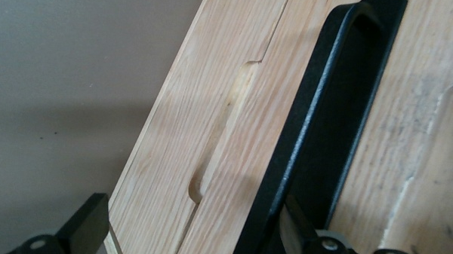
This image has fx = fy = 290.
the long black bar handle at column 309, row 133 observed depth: 13.5 centimetres
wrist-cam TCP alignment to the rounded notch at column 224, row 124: right 2.2 centimetres and up 1.1 centimetres
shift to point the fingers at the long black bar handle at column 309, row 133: right 5.6 centimetres and up 3.7 centimetres
